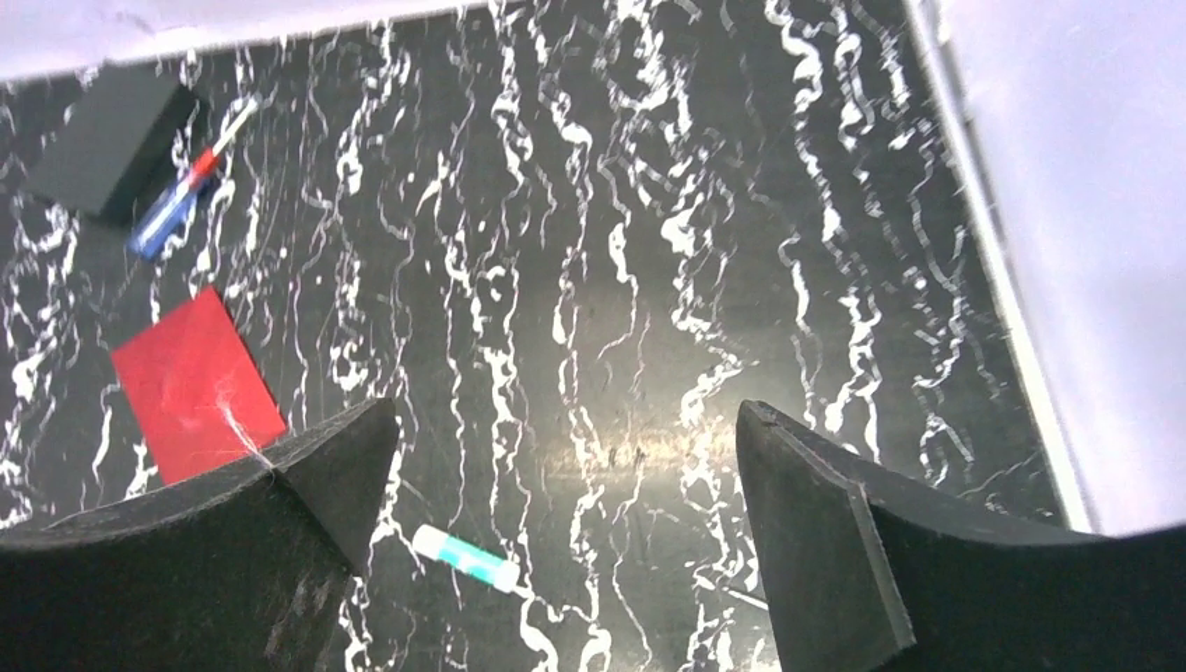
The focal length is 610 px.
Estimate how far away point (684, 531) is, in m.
0.446
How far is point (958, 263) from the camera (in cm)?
48.1
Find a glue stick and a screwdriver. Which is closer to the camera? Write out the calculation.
Glue stick: at (434, 545), depth ~ 46.1 cm
Screwdriver: at (167, 213), depth ~ 57.1 cm
Compare the depths: 46.1 < 57.1
Closer to the camera: glue stick
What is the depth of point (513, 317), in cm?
51.2
